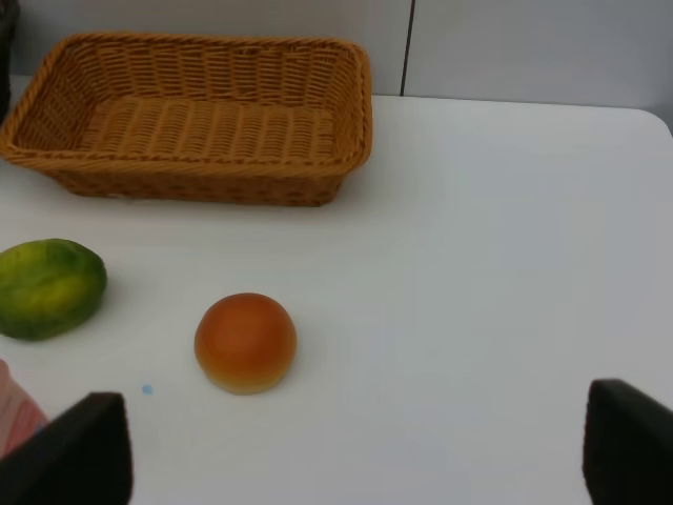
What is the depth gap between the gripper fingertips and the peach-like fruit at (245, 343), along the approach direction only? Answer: 24.0 centimeters
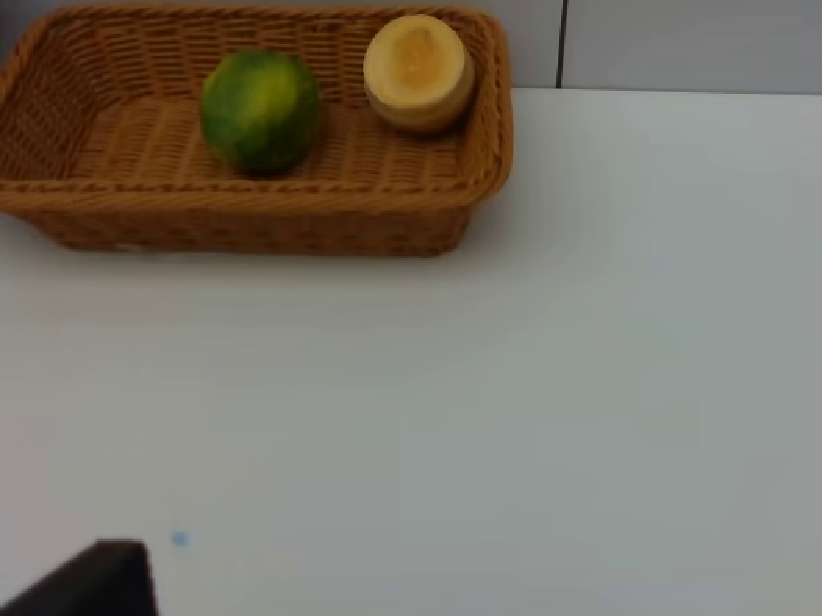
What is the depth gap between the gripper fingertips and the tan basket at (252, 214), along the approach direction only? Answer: 37.7 centimeters
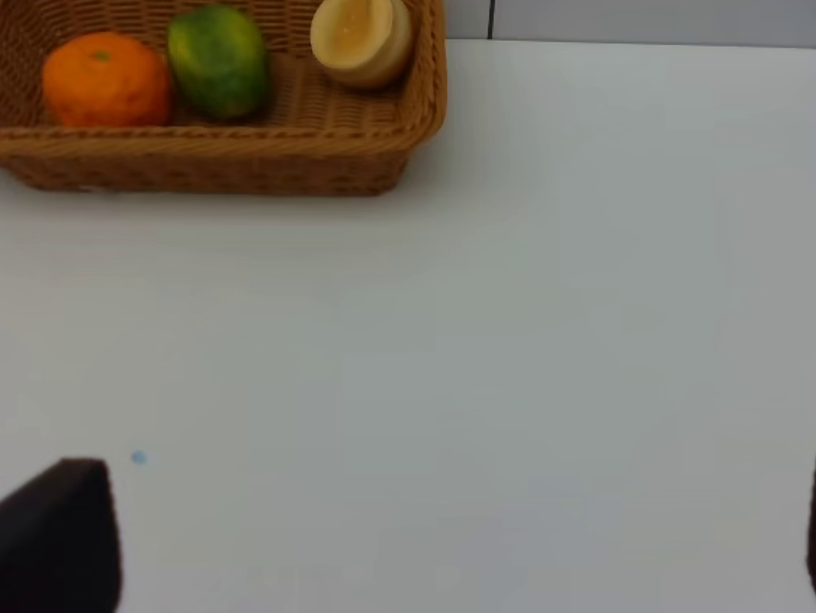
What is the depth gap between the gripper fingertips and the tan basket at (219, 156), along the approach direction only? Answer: 36.2 centimeters
